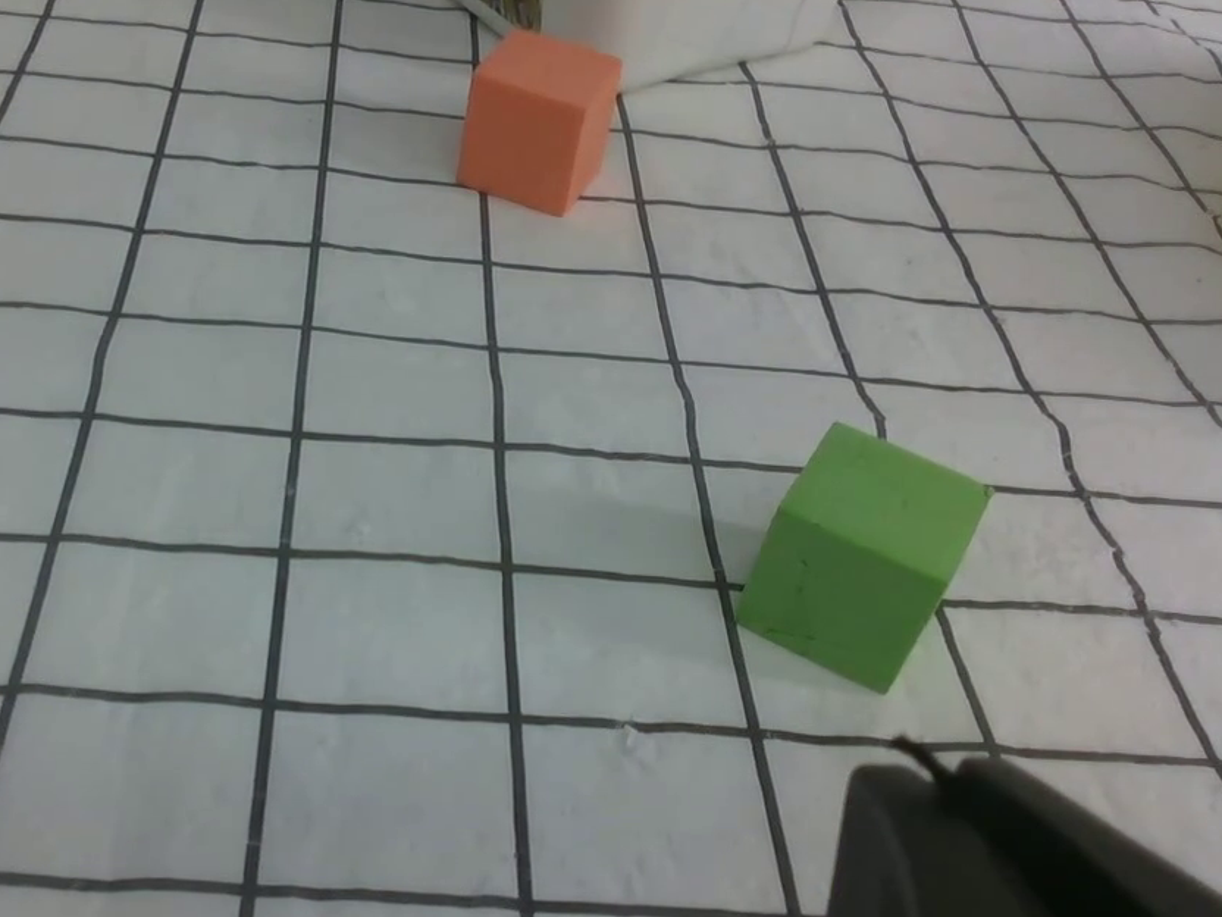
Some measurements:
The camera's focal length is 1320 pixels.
The width across the green cube works out to 4cm.
